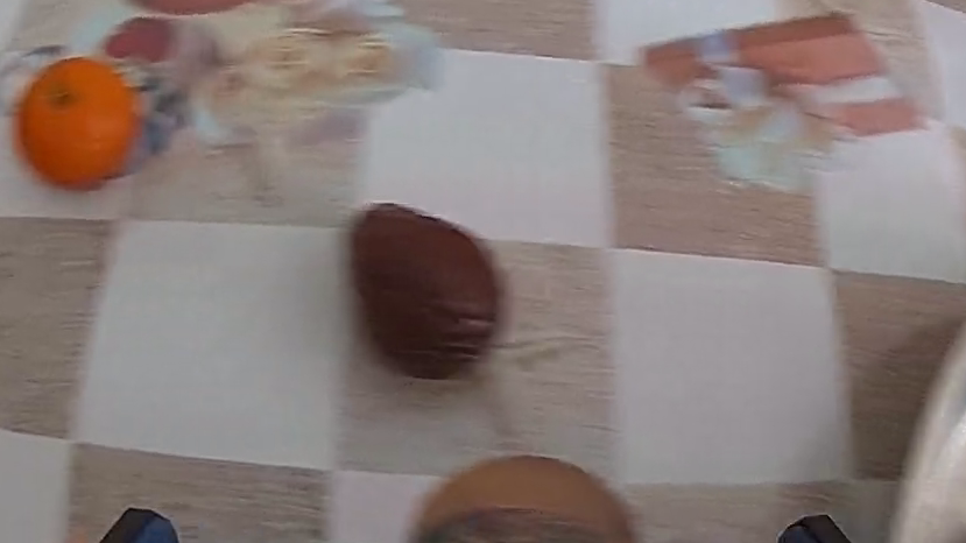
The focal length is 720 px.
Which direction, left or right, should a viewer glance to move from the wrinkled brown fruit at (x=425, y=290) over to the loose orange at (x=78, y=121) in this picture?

left

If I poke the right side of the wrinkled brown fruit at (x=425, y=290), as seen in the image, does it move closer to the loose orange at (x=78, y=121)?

yes

